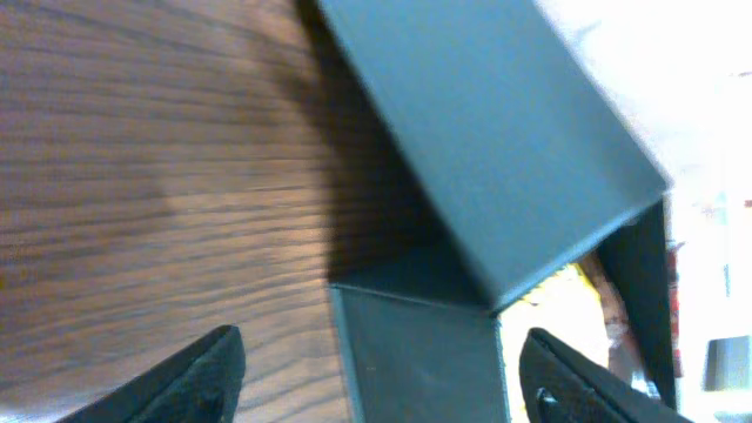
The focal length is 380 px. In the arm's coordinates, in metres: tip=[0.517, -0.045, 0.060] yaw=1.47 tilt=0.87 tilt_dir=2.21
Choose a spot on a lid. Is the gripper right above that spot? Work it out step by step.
Lid: pixel (536, 174)
Going straight down, the gripper lands at: (260, 311)
Offset right in the image: about 0.070 m
Offset up in the image: about 0.052 m
Image right, in the arm's axes = (cos(yaw), sin(yaw)) = (cos(1.47), sin(1.47)) = (0.101, 0.995)
Image up, in the arm's axes = (-sin(yaw), cos(yaw)) = (-0.995, 0.101)
Move = offset right * image right + offset up * image up = 0.070 * (0.101, 0.995) + 0.052 * (-0.995, 0.101) = (-0.045, 0.075) m
Goal = tip + move = (0.517, -0.045) + (-0.045, 0.075) = (0.472, 0.030) m
Distance to move = sqrt((-0.045)^2 + 0.075^2) = 0.087 m
Lined up (within 0.02 m)? 0.087 >= 0.02, so no
